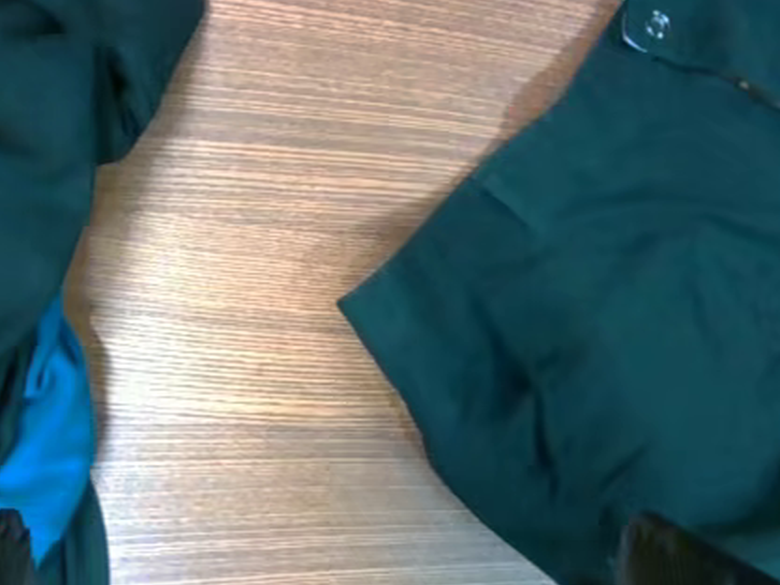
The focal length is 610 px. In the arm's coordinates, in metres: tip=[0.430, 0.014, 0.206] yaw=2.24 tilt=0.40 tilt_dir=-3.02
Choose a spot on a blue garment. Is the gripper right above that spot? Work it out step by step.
Blue garment: pixel (40, 481)
Where the gripper would land: (234, 341)
Gap right in the image ≈ -0.088 m
Gap up in the image ≈ -0.057 m
Image right, in the arm's axes = (cos(yaw), sin(yaw)) = (cos(2.24), sin(2.24)) = (-0.620, 0.784)
Image up, in the arm's axes = (-sin(yaw), cos(yaw)) = (-0.784, -0.620)
Move = gap right × image right + gap up × image up = -0.088 × (-0.620, 0.784) + (-0.057) × (-0.784, -0.620) = (0.099, -0.034) m
Goal = tip + move = (0.430, 0.014) + (0.099, -0.034) = (0.529, -0.020) m
Distance to move = √(0.099² + (-0.034)²) = 0.105 m
Lined up (within 0.02 m)? 0.105 ≥ 0.02, so no
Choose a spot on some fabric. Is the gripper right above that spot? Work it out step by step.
Fabric: pixel (638, 322)
Where the gripper would land: (234, 341)
Gap right in the image ≈ 0.229 m
Gap up in the image ≈ 0.008 m
Image right, in the arm's axes = (cos(yaw), sin(yaw)) = (cos(2.24), sin(2.24)) = (-0.620, 0.784)
Image up, in the arm's axes = (-sin(yaw), cos(yaw)) = (-0.784, -0.620)
Move = gap right × image right + gap up × image up = 0.229 × (-0.620, 0.784) + 0.008 × (-0.784, -0.620) = (-0.148, 0.175) m
Goal = tip + move = (0.430, 0.014) + (-0.148, 0.175) = (0.282, 0.189) m
Distance to move = √((-0.148)² + 0.175²) = 0.229 m
Lined up (within 0.02 m)? 0.229 ≥ 0.02, so no
